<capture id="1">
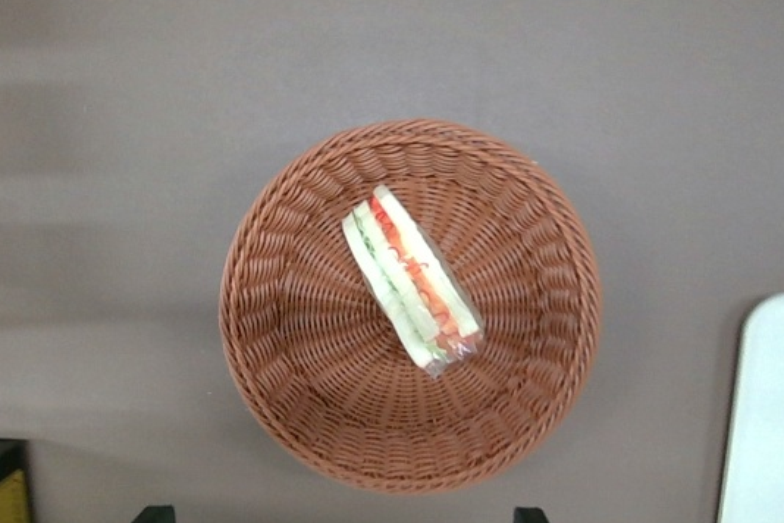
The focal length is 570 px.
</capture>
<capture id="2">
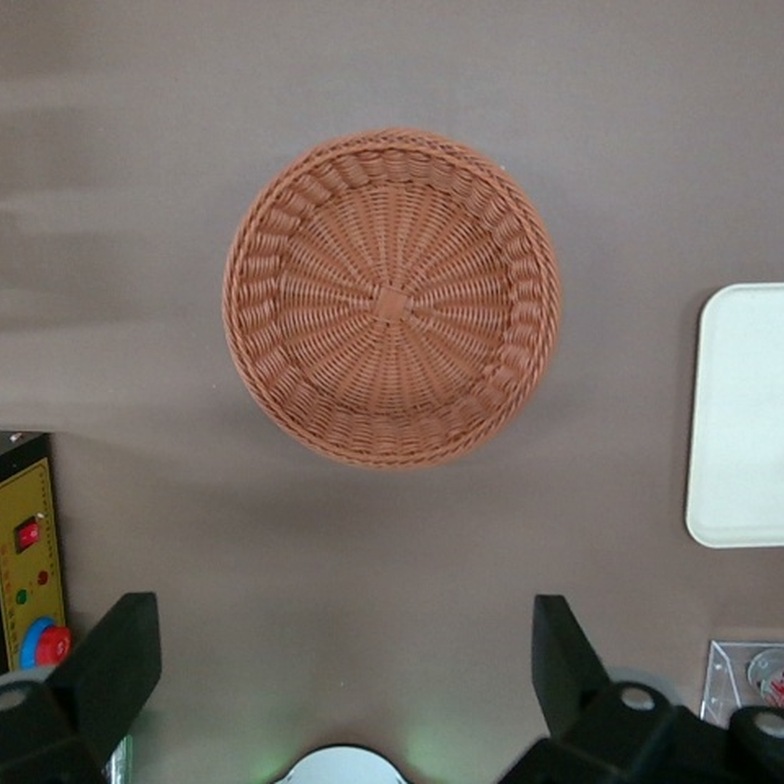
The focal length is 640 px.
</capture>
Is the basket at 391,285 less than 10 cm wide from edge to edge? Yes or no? No.
